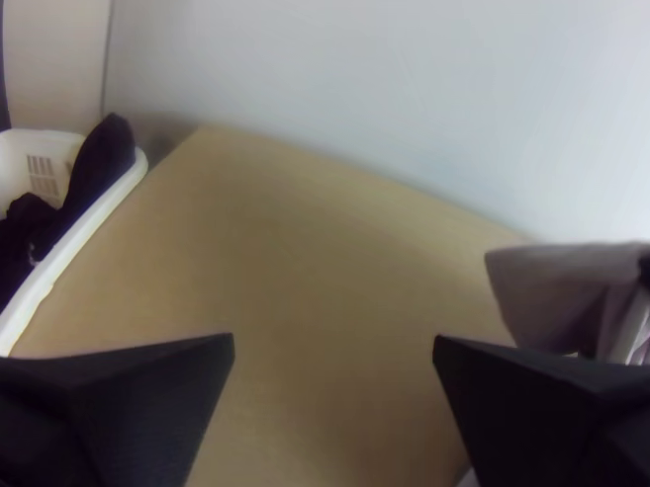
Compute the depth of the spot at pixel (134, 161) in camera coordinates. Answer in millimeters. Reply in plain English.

The spot at pixel (134, 161) lies at roughly 378 millimeters from the camera.

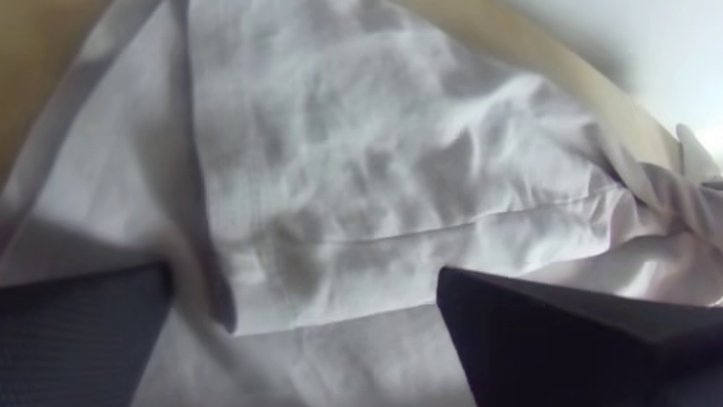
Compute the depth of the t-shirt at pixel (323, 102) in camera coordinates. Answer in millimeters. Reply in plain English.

The t-shirt at pixel (323, 102) lies at roughly 157 millimeters from the camera.

